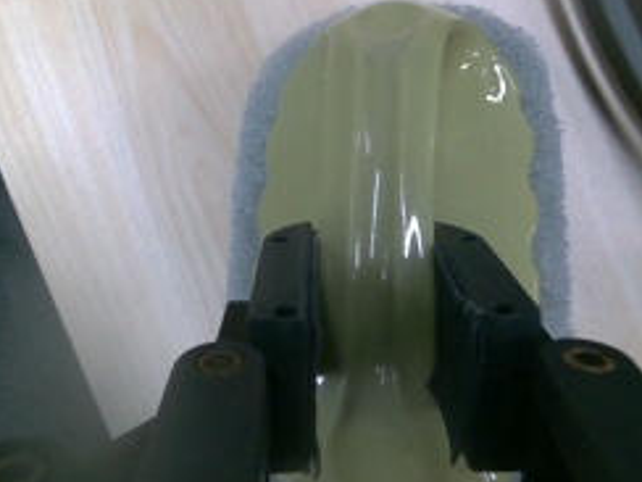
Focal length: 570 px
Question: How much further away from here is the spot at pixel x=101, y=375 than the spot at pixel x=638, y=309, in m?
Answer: roughly 0.028 metres

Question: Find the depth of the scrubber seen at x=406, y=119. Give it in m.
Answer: roughly 0.095 metres

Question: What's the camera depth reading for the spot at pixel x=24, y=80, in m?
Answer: roughly 0.202 metres

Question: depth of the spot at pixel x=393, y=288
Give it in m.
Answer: roughly 0.092 metres

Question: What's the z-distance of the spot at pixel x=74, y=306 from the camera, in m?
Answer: roughly 0.210 metres

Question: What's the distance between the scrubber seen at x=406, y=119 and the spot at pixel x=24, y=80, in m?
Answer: roughly 0.165 metres

